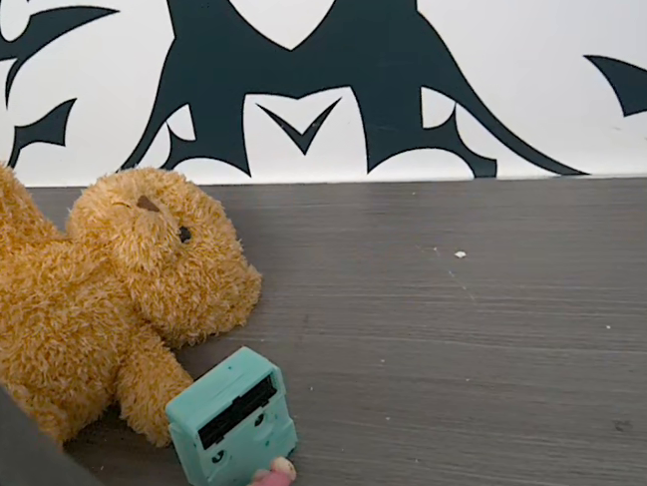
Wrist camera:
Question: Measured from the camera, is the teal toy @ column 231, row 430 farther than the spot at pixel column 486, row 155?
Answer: No

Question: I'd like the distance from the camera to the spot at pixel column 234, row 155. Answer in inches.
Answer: 27.5 in

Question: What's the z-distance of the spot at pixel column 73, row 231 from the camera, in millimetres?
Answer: 449 mm

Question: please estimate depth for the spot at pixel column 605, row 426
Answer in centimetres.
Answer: 38.0 cm

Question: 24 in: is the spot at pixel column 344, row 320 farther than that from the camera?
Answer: No

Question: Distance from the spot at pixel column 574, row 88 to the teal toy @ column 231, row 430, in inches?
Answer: 16.4 in

